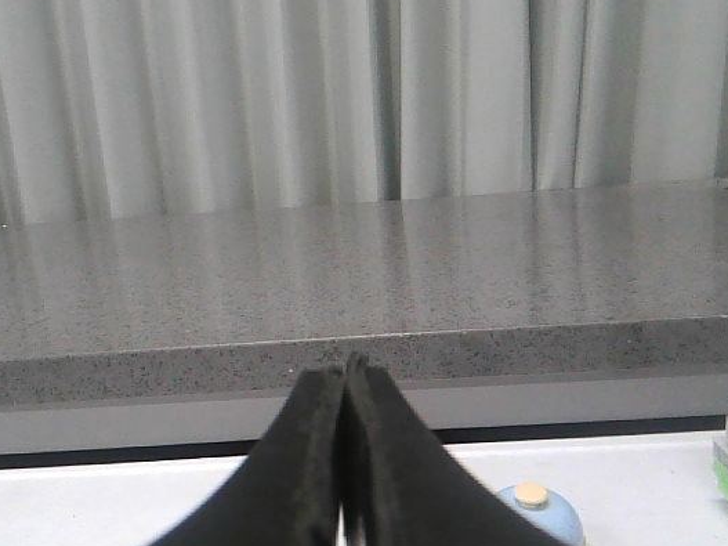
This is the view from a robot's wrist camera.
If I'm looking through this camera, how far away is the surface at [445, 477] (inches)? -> 3 in.
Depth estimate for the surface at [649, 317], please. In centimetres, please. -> 52 cm.
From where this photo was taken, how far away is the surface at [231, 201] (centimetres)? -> 118 cm.
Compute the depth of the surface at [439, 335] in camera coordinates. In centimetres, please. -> 52 cm.
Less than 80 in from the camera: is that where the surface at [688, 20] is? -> Yes.
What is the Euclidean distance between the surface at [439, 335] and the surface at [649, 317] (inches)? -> 6 in.
